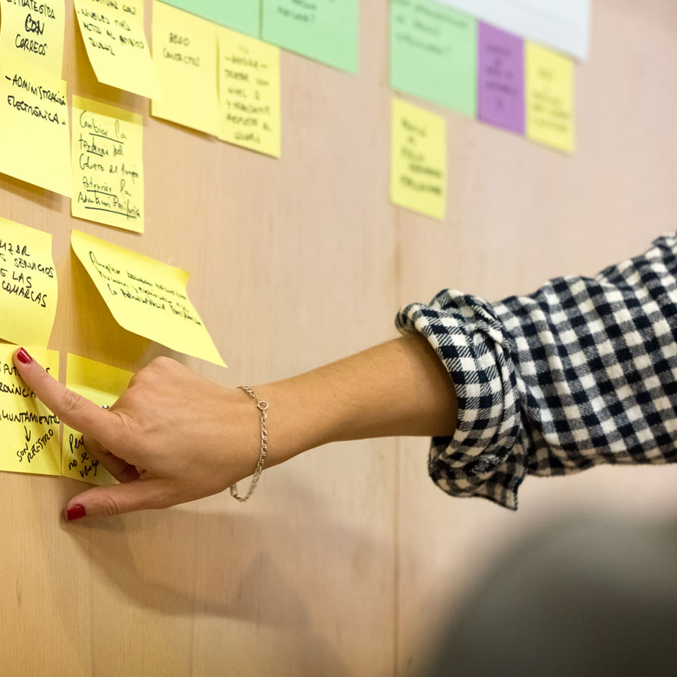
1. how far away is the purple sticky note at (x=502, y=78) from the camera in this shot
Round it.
109 centimetres.
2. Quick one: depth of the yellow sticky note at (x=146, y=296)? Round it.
Somewhere near 84 centimetres.
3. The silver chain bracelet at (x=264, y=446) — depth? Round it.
It's 80 centimetres away.
